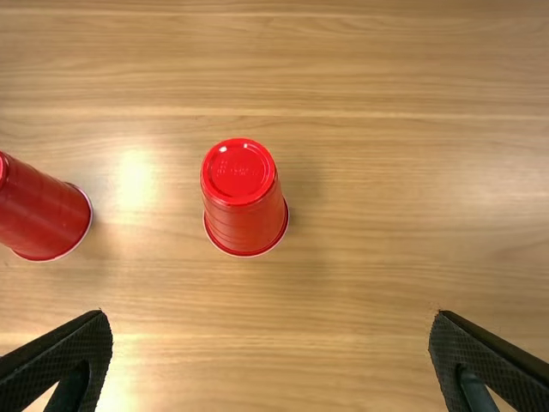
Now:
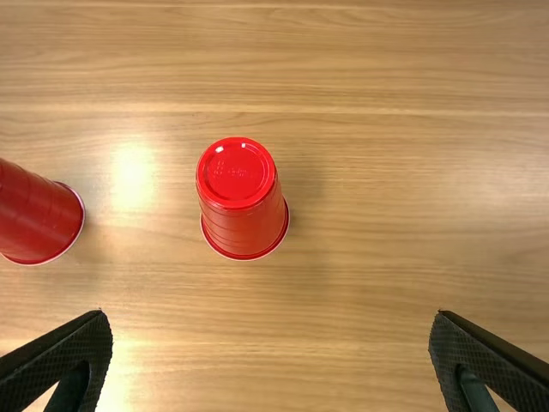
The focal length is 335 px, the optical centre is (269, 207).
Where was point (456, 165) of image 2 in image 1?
[449, 166]
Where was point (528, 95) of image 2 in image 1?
[517, 100]
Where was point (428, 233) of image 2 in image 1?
[421, 231]
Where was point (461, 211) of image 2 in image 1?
[453, 210]
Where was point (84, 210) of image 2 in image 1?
[92, 209]
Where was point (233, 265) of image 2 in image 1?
[235, 261]
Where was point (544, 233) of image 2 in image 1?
[532, 230]
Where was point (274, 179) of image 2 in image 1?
[274, 178]
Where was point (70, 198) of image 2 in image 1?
[79, 198]
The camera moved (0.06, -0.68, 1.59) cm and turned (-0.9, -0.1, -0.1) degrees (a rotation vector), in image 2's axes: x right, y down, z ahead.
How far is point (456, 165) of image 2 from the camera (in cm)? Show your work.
Match in image 1: (449, 166)
Lens distortion: small
With the camera's turn undone = (449, 166) rotated by (0.9, 0.1, 0.1) degrees = (450, 161)
Disparity in x = 450 - 456 = -6 px, too small to triangulate
Depth ~ 38.9 cm
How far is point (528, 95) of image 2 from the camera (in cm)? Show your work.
Match in image 1: (517, 100)
Lens distortion: small
With the camera's turn undone = (517, 100) rotated by (0.9, 0.1, 0.1) degrees = (519, 94)
Disparity in x = 519 - 528 = -9 px, too small to triangulate
Depth ~ 42.4 cm
